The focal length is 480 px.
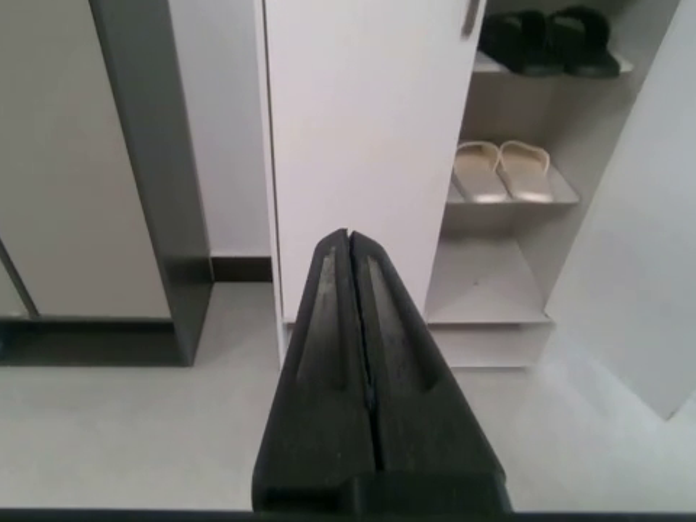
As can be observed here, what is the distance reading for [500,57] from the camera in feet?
1.971

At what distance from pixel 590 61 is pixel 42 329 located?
931 mm

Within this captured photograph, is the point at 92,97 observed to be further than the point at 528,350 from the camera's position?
No

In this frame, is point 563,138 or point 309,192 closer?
point 309,192

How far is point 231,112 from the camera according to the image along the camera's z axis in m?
0.797

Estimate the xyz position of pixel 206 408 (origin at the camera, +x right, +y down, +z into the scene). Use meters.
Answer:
(-0.235, 0.243, 0.782)

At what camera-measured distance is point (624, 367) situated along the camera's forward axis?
685 mm

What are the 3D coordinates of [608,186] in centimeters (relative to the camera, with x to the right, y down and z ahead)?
(32.4, -9.4, 64.1)

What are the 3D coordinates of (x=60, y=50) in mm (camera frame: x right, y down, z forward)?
(-306, -224, 495)

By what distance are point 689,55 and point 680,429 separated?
58.6cm

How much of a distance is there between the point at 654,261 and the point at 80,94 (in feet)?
2.277

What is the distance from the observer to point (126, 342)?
82.3 centimetres

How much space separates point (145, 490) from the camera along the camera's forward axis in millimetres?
676

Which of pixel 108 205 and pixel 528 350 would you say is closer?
pixel 108 205

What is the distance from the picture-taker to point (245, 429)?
75.7 cm

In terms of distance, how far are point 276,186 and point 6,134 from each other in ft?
1.070

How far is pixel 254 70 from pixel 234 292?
0.422 meters

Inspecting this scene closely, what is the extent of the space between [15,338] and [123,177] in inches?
18.02

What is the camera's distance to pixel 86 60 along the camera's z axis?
50.2 cm

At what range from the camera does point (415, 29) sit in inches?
19.94

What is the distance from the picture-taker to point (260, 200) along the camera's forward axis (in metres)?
0.901
